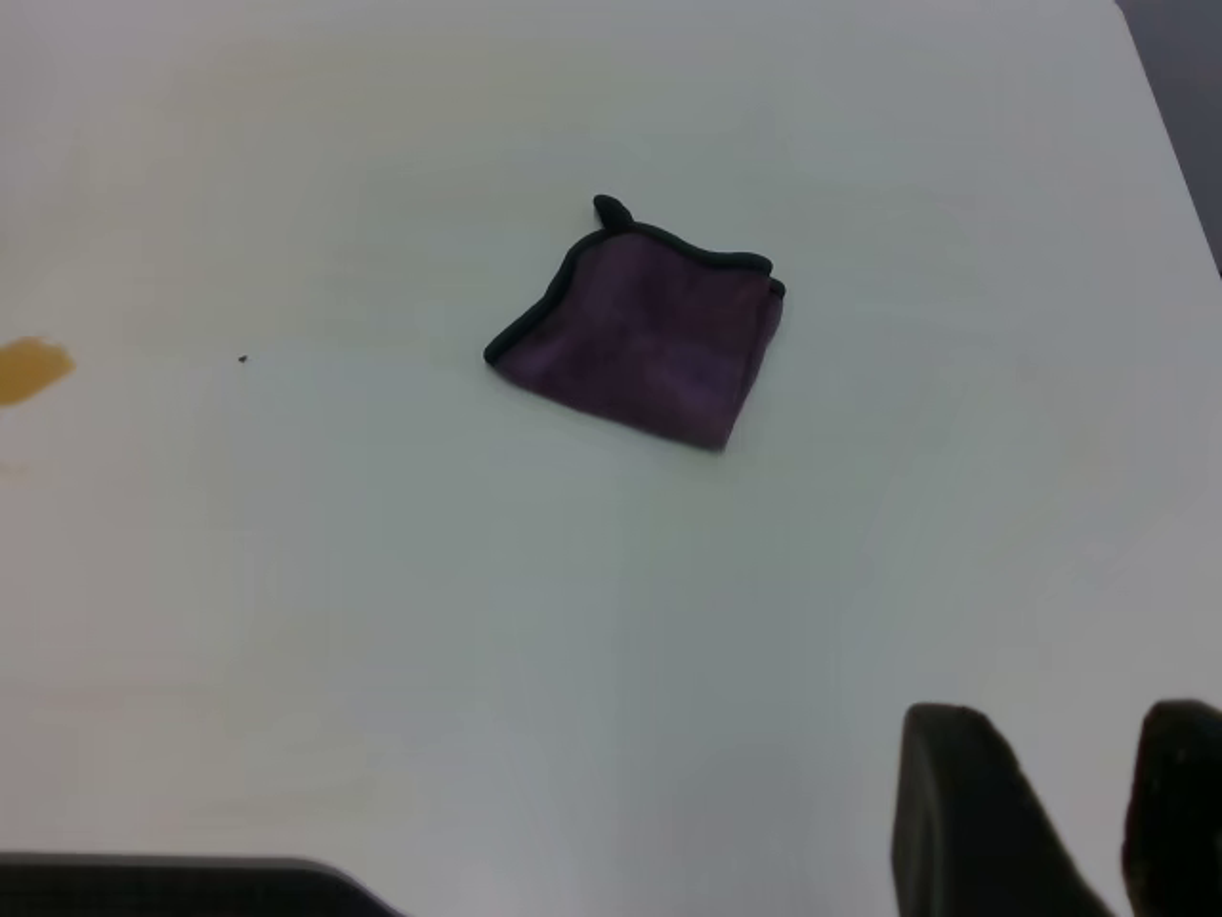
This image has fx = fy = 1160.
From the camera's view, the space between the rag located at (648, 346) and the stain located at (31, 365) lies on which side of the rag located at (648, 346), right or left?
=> Left
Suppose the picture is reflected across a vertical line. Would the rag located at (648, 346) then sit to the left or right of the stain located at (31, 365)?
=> Left
